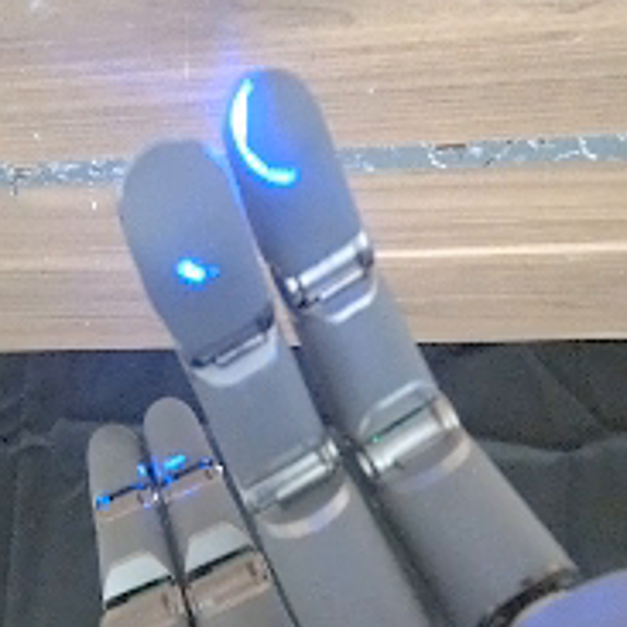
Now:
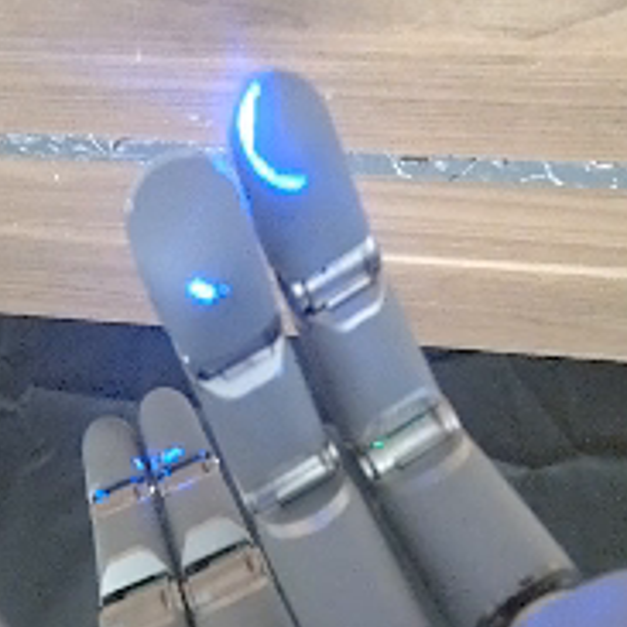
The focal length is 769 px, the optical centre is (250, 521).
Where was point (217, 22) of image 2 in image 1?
[266, 27]
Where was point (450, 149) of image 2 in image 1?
[487, 133]
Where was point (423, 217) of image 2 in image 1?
[451, 207]
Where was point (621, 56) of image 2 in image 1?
out of view
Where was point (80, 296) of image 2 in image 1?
[105, 324]
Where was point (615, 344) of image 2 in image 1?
out of view
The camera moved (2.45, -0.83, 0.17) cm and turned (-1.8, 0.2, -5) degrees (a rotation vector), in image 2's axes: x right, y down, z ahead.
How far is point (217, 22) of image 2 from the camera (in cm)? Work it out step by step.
In image 1: (266, 27)
Lens distortion: small, but non-square pixels can throw off triangulation
Depth by eye ~ 21.3 cm
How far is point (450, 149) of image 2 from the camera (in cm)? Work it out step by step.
In image 1: (487, 133)
Lens distortion: small, but non-square pixels can throw off triangulation
Depth by eye ~ 26.9 cm
